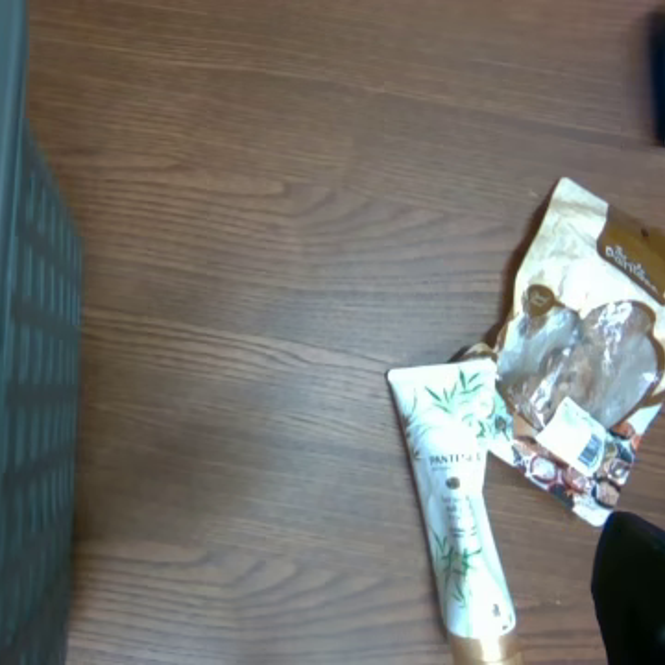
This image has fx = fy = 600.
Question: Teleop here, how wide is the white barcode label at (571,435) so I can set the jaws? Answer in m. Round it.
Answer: 0.04 m.

